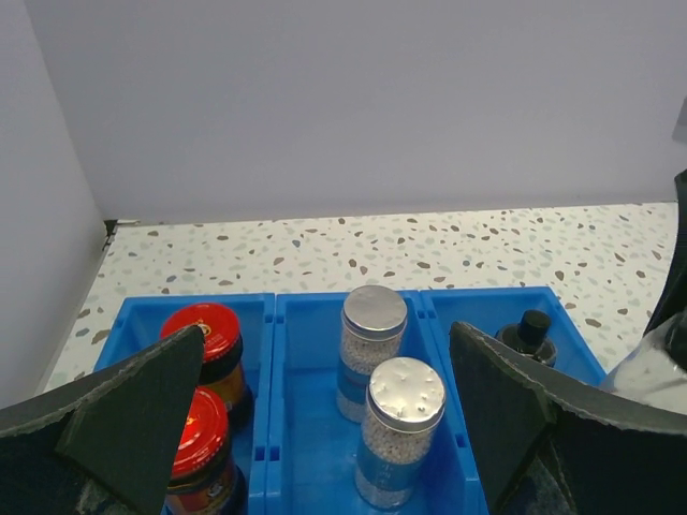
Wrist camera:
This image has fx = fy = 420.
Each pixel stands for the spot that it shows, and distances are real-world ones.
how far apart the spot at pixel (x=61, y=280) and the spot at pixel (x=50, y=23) 34.3 cm
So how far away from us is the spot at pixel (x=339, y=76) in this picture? 63.8 cm
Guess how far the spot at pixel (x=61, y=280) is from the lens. 58.6 cm
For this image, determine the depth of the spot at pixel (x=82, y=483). 7.9 cm
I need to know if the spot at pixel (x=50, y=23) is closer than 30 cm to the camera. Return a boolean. false
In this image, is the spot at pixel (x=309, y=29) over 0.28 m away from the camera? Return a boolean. true
